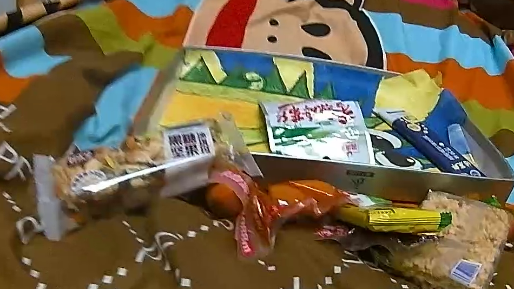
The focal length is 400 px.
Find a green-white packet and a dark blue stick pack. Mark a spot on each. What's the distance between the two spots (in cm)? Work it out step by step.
Green-white packet: at (316, 132), depth ≈ 37.3 cm
Dark blue stick pack: at (438, 145), depth ≈ 40.5 cm
Offset in the image plane ≈ 14.3 cm
Depth offset = 40.5 − 37.3 = 3.2 cm
Distance = √(offset in the image plane² + depth offset²) = √(14.3² + 3.2²) = 14.7 cm
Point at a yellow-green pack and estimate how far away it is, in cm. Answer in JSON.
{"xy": [394, 219], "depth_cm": 23.3}
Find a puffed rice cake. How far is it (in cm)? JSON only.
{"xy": [454, 248], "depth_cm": 24.2}
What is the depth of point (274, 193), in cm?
27.0
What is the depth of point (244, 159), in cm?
28.3
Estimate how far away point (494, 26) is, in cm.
65.6
